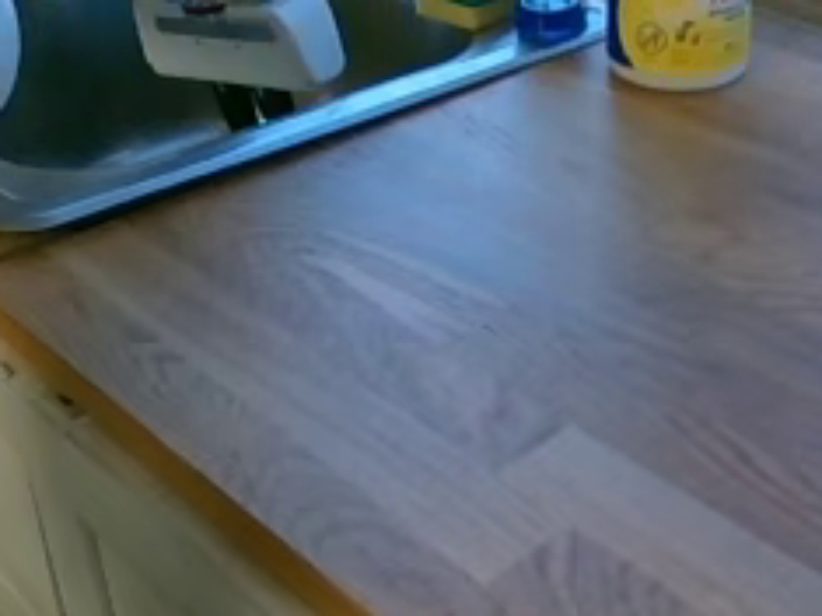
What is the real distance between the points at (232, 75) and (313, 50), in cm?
9.9
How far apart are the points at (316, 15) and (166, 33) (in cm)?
16.1
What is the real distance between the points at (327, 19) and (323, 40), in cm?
1.6
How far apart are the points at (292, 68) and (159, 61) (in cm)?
16.2
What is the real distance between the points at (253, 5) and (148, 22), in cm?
14.9
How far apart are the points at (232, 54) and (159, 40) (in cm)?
8.7
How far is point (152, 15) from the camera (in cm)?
110.2
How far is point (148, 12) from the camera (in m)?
1.102
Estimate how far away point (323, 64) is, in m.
1.027
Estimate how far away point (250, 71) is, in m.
1.066
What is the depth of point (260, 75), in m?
1.060
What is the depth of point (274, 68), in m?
1.046
